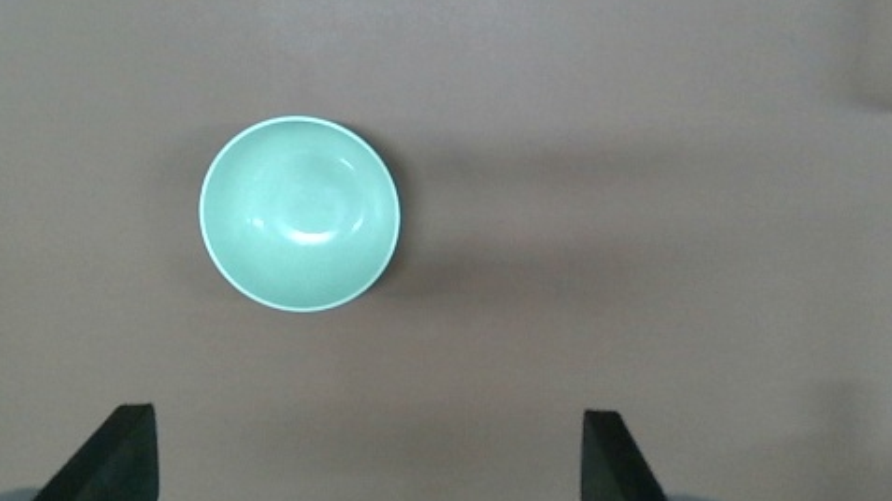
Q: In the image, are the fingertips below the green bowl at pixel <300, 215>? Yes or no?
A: yes
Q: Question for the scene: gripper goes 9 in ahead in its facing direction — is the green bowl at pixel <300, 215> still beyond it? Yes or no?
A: yes
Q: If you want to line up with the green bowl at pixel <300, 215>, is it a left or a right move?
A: left
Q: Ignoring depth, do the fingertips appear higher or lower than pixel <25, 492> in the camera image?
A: higher
